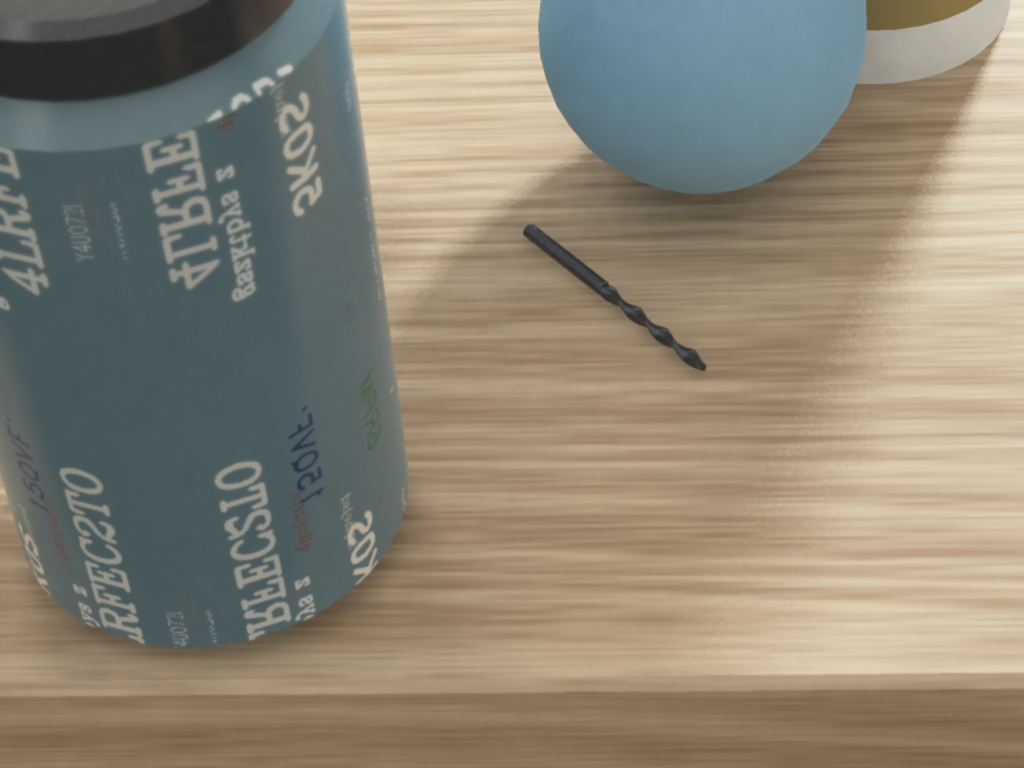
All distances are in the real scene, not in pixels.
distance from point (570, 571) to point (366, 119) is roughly 13.6 cm
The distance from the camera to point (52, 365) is 40.8 cm.
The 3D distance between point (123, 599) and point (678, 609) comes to 9.9 cm.
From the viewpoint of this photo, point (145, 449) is 41.9 cm away.
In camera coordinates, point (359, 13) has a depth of 58.7 cm.
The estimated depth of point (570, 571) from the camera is 47.2 cm.
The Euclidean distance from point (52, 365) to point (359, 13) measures 20.1 cm.
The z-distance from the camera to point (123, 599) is 45.0 cm.
